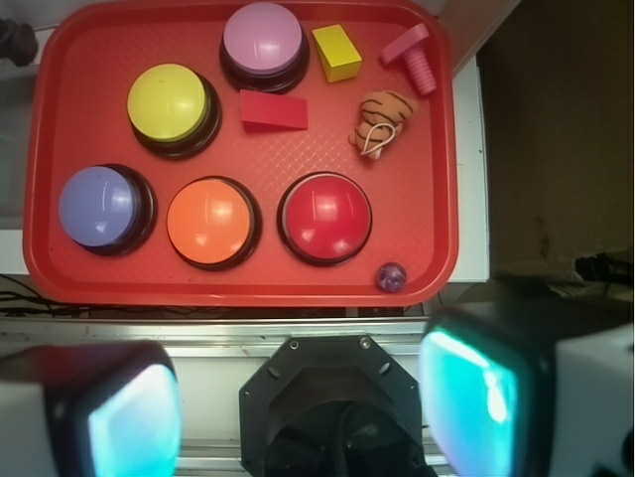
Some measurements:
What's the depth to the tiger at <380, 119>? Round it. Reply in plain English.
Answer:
From the viewpoint of this photo, the tiger at <380, 119> is 11 inches away.
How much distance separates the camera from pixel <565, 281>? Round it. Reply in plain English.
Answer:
In this image, the depth of pixel <565, 281> is roughly 13 inches.
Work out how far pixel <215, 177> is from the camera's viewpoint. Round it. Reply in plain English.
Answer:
Relative to the camera, pixel <215, 177> sits at a depth of 12 inches.
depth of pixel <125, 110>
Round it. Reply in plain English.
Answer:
Pixel <125, 110> lies at roughly 12 inches from the camera.
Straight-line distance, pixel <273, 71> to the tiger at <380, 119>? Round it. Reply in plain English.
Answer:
Pixel <273, 71> and the tiger at <380, 119> are 4 inches apart.
